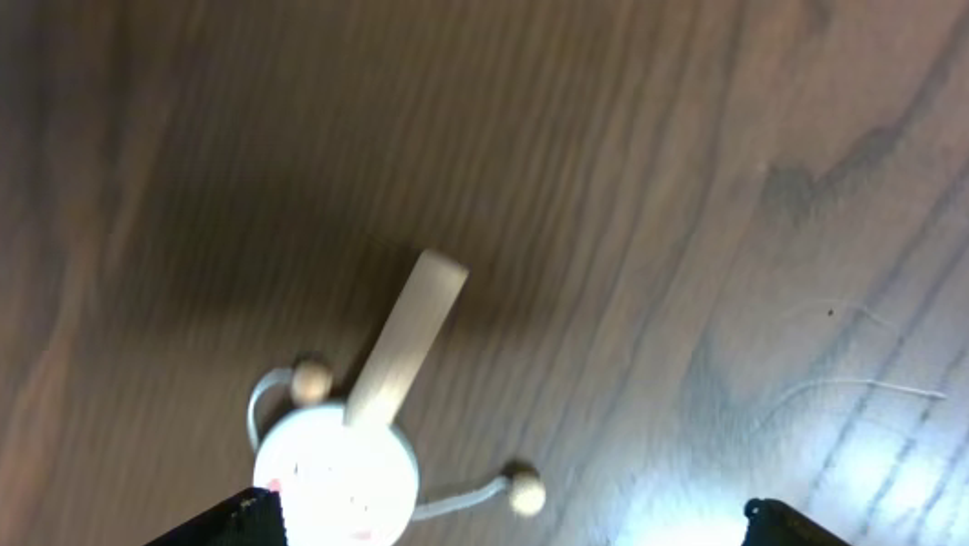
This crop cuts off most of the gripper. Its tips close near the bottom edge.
To reach the white disc, the hand has to go left.
To be level with the white disc, the gripper must still advance 7.6 cm.
